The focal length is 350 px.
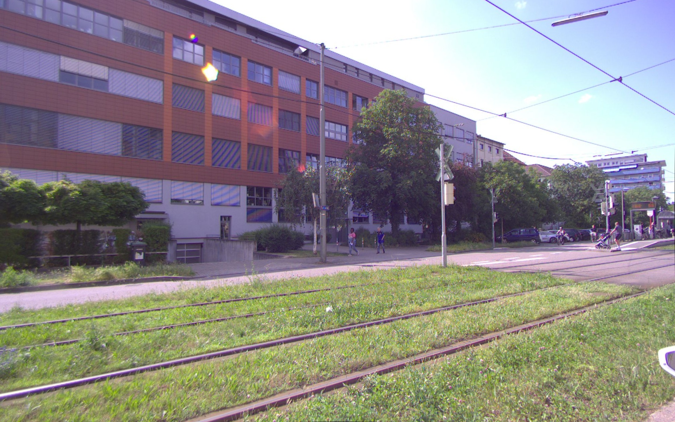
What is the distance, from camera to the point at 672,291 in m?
6.89

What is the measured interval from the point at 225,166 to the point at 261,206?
5345 millimetres

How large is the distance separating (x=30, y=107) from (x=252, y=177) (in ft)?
57.6

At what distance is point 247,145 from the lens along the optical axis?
3567 cm

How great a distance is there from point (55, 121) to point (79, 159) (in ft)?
9.85

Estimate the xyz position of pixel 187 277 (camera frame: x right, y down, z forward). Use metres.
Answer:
(-5.39, 2.15, 12.20)

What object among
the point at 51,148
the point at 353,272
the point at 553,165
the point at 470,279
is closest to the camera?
the point at 470,279

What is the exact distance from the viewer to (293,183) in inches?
799

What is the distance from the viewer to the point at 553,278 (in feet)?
30.0

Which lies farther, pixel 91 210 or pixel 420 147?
pixel 420 147

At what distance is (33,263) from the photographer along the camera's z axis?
13485 millimetres

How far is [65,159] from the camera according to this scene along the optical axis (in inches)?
1023

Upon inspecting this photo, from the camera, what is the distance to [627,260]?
1386cm

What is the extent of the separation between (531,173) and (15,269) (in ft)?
169

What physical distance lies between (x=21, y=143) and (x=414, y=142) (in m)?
30.7

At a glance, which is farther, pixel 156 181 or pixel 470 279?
pixel 156 181

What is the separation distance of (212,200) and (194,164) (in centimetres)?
367

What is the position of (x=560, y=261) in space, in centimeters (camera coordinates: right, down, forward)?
(872, 182, 1370)

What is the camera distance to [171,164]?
30635 millimetres

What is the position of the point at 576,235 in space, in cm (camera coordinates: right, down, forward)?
(3051, 269, 4469)

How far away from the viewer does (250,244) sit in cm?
2357

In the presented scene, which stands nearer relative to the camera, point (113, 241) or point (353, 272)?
point (353, 272)

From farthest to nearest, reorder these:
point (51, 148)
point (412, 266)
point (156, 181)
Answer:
1. point (156, 181)
2. point (51, 148)
3. point (412, 266)
